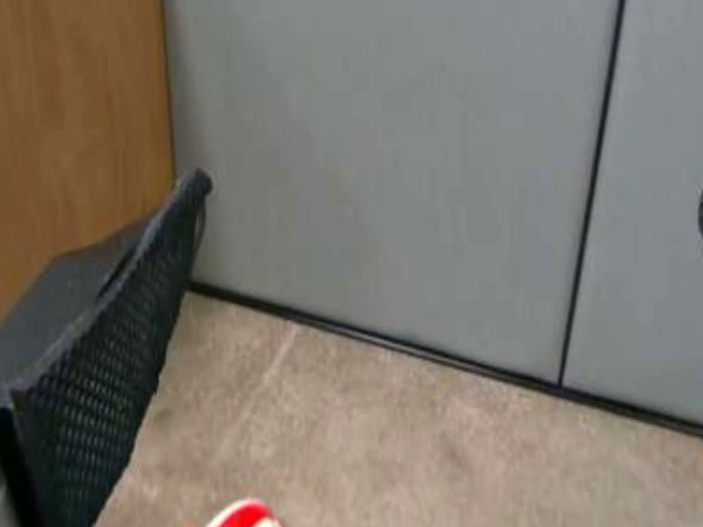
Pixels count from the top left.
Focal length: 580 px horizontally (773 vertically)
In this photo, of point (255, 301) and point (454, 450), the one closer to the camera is point (454, 450).
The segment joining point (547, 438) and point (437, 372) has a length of 16.2 cm.
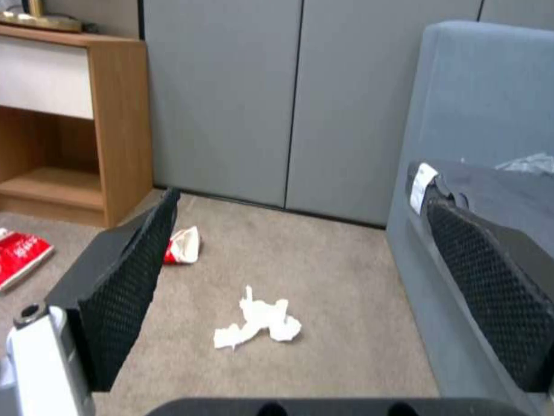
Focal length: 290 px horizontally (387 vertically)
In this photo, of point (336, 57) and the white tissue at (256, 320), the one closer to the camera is the white tissue at (256, 320).
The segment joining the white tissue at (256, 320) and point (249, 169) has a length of 59.3 cm.
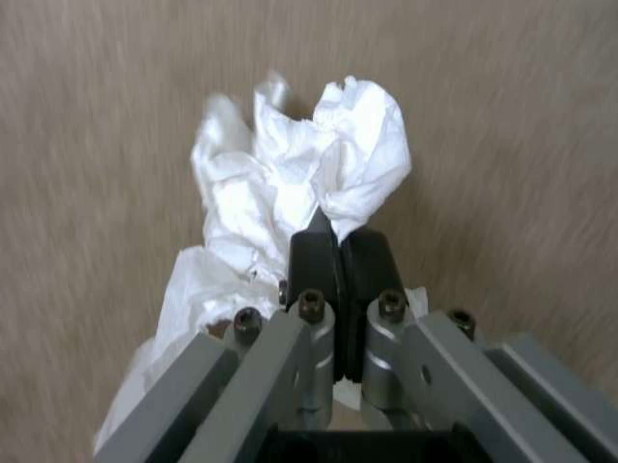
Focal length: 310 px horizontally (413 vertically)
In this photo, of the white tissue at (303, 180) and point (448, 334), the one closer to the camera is point (448, 334).
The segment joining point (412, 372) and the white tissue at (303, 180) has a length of 7.7 cm.
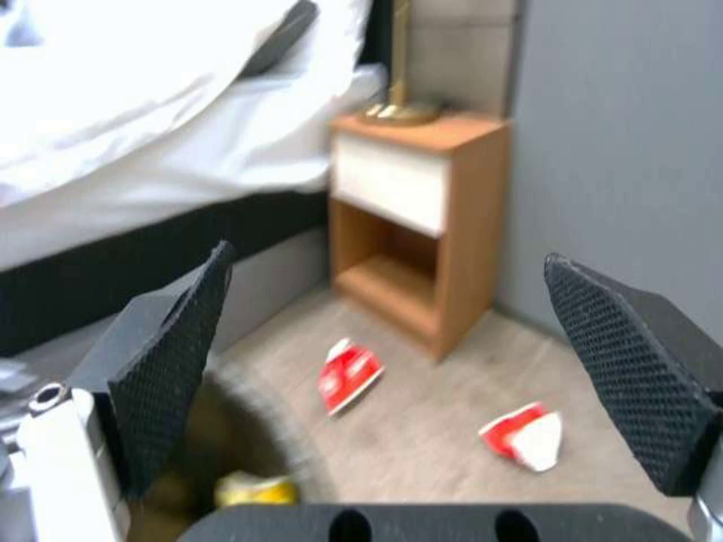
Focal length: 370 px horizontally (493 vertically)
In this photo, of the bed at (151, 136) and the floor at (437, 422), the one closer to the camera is the bed.
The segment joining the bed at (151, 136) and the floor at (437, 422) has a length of 76.5 cm.
